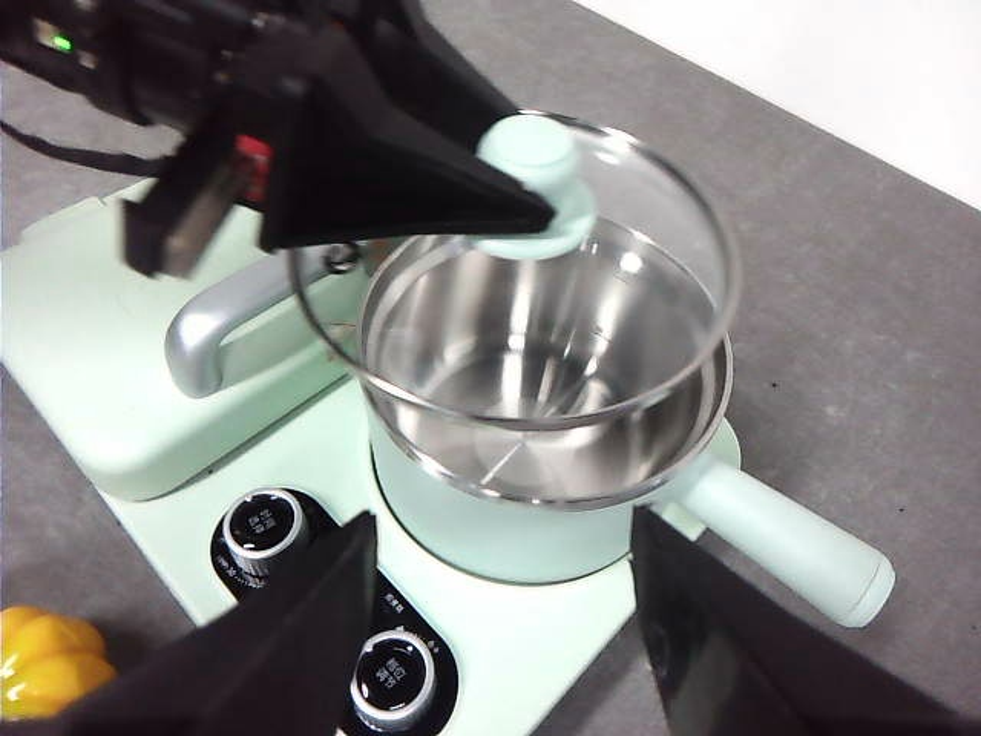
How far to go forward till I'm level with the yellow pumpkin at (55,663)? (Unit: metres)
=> Approx. 0.116m
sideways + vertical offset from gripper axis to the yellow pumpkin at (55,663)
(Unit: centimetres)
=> Left: 18.4cm / down: 14.4cm
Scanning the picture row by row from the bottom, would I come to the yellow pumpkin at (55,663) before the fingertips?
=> Yes
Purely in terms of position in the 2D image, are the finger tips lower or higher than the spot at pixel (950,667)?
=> Higher
